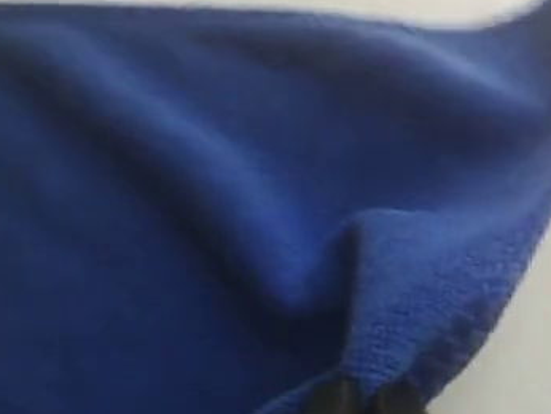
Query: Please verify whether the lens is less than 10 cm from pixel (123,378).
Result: no
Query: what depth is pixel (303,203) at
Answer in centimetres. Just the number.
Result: 20.5
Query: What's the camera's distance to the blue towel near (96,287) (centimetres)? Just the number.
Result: 20.6
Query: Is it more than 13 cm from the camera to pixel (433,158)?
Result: yes
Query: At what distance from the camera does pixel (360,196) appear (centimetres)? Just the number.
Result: 20.3
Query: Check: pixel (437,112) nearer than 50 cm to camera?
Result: yes
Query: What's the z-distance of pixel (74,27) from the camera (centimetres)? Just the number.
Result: 22.3
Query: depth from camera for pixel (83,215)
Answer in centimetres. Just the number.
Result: 21.1
